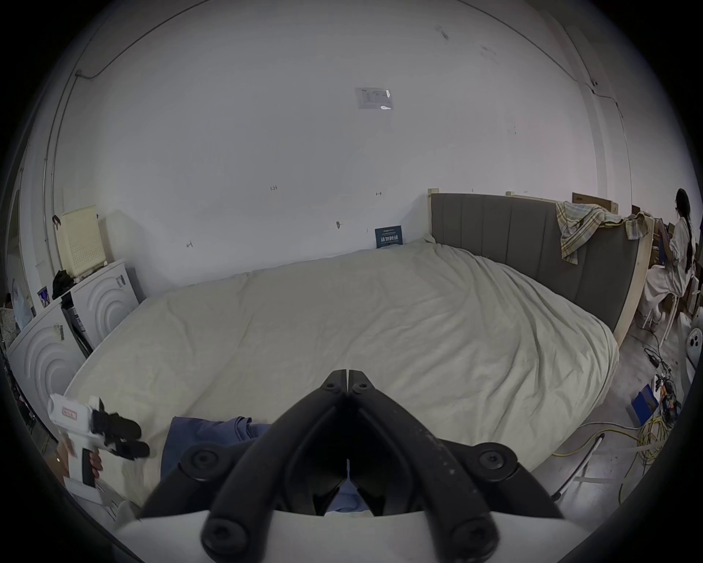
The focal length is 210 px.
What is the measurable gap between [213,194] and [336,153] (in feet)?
2.522

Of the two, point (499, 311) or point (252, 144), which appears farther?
point (252, 144)

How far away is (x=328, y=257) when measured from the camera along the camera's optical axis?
1.264 m

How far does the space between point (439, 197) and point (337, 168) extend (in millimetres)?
606

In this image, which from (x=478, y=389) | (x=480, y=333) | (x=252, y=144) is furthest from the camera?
(x=252, y=144)

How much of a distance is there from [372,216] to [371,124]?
585 millimetres

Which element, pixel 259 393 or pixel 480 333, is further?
pixel 480 333

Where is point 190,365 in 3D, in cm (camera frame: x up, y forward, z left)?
(-22.7, 42.5, 43.8)

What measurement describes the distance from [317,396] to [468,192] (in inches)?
63.77

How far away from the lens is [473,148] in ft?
3.749

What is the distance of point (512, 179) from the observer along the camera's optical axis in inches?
50.05

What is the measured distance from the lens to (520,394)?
25.9 centimetres

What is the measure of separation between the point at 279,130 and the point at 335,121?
324 millimetres

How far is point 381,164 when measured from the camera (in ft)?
3.659

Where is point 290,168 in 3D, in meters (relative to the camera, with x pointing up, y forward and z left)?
(0.643, 1.036, 0.347)

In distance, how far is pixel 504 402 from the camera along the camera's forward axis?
260 millimetres

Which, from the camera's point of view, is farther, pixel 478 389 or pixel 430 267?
pixel 430 267

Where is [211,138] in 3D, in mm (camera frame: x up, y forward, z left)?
(854, 855, 836)

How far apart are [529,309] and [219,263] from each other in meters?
1.516

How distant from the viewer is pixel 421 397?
32.1 centimetres

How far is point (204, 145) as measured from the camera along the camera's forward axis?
0.858 meters

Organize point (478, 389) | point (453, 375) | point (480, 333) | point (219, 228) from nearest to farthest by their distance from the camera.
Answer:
point (478, 389), point (453, 375), point (480, 333), point (219, 228)

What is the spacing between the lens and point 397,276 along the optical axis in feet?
2.617
